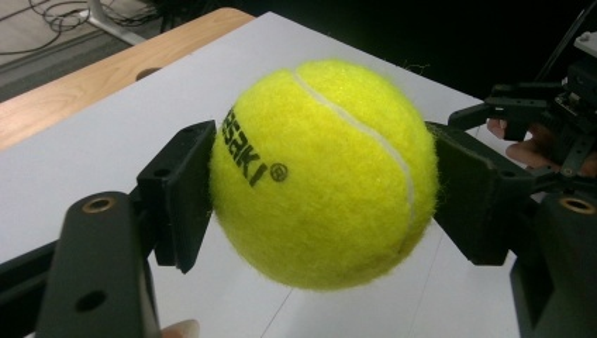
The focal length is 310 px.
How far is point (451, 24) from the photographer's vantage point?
3.002 ft

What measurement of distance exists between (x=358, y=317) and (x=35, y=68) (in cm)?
178.1

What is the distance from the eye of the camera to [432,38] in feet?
3.18

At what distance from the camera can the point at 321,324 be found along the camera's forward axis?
0.753 feet

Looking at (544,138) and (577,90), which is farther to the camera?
(544,138)

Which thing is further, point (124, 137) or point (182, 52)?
point (182, 52)

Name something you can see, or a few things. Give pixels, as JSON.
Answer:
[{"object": "yellow tennis ball", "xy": [320, 172]}]

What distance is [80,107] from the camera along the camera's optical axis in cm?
36.9

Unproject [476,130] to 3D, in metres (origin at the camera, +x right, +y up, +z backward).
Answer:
(0.238, 0.052, -0.406)

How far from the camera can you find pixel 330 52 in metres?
0.49

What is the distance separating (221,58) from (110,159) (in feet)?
0.72

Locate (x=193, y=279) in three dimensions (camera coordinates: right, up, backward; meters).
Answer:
(-0.082, -0.086, -0.238)

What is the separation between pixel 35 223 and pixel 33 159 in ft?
0.25

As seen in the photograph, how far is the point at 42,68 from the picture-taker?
1.39 metres

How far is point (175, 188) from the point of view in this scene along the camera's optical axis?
0.07 metres

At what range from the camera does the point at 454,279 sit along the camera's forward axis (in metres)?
0.27

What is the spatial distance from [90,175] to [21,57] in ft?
5.46

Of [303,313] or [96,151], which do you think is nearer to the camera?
[303,313]
